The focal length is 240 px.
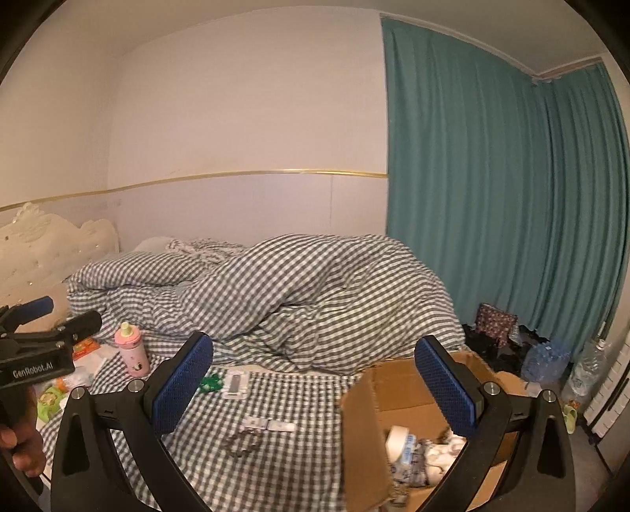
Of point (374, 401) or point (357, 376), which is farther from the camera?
point (357, 376)

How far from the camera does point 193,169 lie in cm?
132.2

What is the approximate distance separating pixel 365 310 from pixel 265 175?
106.2cm

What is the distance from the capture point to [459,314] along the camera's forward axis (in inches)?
65.04

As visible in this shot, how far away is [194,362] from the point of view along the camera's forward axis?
89mm

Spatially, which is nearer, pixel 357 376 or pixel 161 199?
pixel 357 376

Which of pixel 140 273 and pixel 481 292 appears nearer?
pixel 140 273

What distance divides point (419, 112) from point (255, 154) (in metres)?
1.06

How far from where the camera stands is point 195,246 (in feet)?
3.53

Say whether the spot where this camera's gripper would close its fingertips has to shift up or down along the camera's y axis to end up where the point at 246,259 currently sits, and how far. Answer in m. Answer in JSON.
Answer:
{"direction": "up", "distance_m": 0.048}

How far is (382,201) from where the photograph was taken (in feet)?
4.46

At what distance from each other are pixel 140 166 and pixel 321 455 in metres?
1.90

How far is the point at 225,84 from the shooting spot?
1159mm

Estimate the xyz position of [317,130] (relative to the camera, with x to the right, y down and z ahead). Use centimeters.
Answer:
(1.6, -76.7, 125.6)

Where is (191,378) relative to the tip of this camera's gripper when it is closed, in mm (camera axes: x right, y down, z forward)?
(-53, 12, -44)

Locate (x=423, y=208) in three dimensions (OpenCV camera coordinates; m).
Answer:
(0.684, -0.349, 1.410)

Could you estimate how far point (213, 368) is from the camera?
1.961 feet

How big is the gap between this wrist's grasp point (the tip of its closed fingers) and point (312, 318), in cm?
45.2

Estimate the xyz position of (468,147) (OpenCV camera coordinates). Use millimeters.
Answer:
(1046, -791, 1275)

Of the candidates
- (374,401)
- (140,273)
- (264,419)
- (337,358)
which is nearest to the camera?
(374,401)

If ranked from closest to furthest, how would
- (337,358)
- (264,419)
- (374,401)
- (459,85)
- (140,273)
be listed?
1. (374,401)
2. (264,419)
3. (337,358)
4. (140,273)
5. (459,85)

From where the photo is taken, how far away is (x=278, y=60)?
3.646 ft

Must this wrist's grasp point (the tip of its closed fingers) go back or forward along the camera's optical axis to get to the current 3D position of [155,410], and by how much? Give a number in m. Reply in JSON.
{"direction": "back", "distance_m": 0.072}

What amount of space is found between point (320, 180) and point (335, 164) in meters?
0.13

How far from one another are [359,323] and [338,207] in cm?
93.6

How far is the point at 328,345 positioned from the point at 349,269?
0.21 meters

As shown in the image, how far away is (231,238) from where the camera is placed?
1.43 meters
